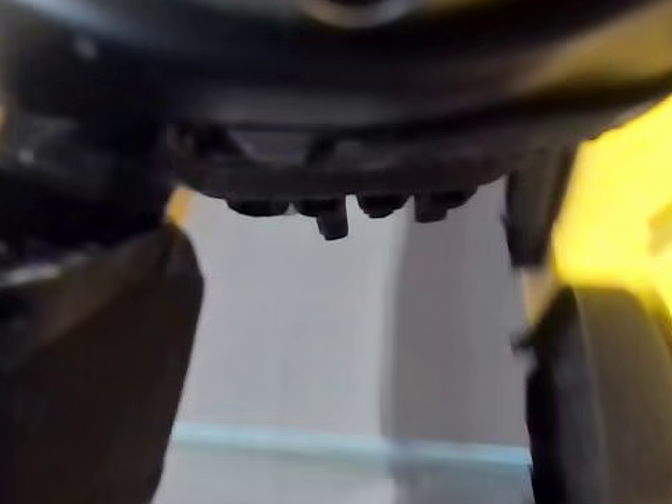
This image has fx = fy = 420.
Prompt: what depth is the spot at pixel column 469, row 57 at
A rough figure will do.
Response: In camera coordinates, the spot at pixel column 469, row 57 has a depth of 2 inches.

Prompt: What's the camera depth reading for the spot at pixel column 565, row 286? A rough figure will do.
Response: The distance from the camera to the spot at pixel column 565, row 286 is 9 inches.

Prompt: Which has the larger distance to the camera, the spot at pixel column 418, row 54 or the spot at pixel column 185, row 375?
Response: Checking the spot at pixel column 418, row 54 against the spot at pixel column 185, row 375, the farther from the camera turns out to be the spot at pixel column 185, row 375.

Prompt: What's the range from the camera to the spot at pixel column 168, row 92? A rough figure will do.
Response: From where the picture was taken, the spot at pixel column 168, row 92 is about 2 inches away.

